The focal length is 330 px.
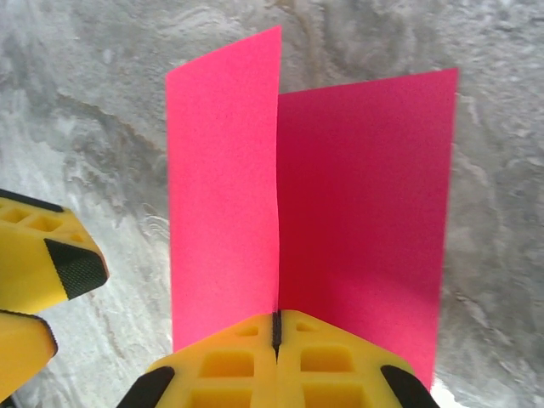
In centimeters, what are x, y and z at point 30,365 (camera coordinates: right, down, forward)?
(-7.1, 4.7, 9.6)

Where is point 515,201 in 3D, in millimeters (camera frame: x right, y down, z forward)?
(67, -1, 90)

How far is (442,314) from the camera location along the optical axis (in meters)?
0.10

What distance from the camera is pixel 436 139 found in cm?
10.1

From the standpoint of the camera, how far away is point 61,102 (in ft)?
0.90

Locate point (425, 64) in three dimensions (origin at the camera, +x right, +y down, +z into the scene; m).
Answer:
(0.048, -0.044, 0.103)

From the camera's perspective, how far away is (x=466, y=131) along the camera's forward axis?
0.318 feet

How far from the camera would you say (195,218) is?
0.559 ft

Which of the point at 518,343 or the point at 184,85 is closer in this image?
the point at 518,343

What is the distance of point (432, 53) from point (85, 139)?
242 millimetres

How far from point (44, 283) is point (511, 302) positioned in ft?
0.54

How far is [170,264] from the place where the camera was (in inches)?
7.39

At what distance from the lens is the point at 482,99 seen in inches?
3.71

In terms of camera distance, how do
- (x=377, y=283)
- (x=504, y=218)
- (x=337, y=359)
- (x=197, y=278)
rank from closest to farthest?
(x=337, y=359) → (x=504, y=218) → (x=377, y=283) → (x=197, y=278)

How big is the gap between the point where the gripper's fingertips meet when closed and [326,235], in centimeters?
4.2

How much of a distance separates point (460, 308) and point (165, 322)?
15.7 centimetres

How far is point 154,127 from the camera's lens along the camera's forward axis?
0.19 meters

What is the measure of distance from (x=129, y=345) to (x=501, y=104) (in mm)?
237

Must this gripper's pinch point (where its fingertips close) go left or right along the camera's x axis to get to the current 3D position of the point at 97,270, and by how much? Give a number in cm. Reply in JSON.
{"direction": "left", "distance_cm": 7.2}

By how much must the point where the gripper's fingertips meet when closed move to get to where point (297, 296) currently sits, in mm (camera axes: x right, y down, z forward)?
(8, 1, 38)

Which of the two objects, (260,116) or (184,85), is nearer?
(260,116)

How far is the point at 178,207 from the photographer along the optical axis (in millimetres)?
180

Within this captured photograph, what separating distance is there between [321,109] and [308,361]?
0.09 metres

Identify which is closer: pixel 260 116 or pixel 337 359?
pixel 337 359

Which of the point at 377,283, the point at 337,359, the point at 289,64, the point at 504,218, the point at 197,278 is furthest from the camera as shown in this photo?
the point at 197,278

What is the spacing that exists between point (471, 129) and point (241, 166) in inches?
3.48

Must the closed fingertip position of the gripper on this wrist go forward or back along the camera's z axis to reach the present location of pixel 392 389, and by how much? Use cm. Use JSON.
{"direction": "back", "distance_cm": 3.8}
